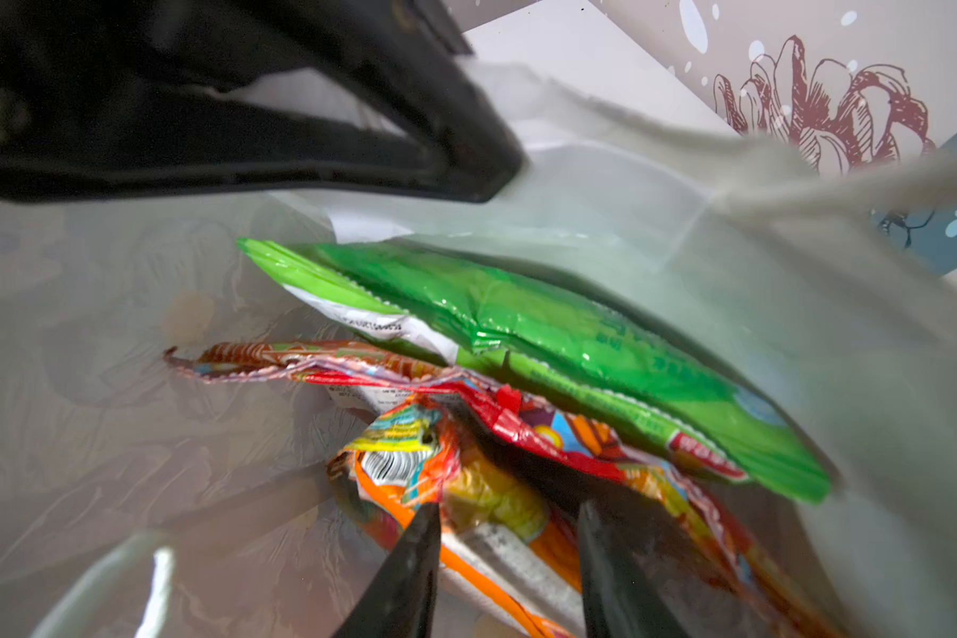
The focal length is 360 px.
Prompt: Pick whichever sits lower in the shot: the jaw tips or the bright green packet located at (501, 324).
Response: The jaw tips.

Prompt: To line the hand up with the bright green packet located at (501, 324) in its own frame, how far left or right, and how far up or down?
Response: Left 0.3 cm, up 3.9 cm.

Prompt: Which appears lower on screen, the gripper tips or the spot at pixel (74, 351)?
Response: The gripper tips.

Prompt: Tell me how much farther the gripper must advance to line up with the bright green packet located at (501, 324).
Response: 2.9 cm.

